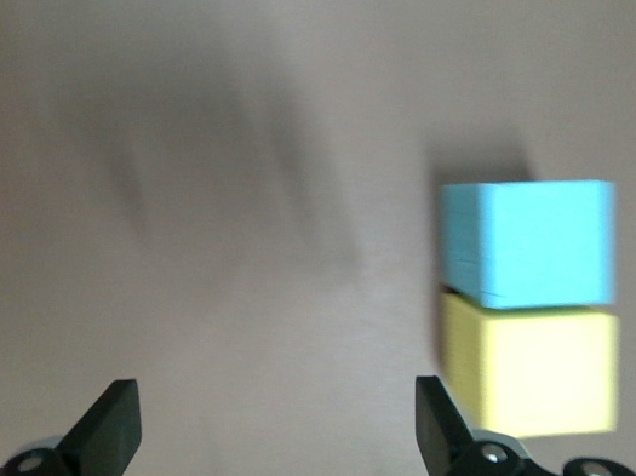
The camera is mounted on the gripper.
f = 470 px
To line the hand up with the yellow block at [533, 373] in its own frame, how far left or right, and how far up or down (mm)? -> Go 120 mm to the right and 25 mm down.
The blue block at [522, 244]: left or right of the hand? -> Right!
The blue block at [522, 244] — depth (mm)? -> Maybe 219 mm.
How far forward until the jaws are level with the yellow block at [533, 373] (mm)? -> It's 57 mm.
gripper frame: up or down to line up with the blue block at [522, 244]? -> To aim directly at the blue block at [522, 244], the end effector must shift, in its own frame, up.
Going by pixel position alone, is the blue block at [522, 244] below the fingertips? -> No.
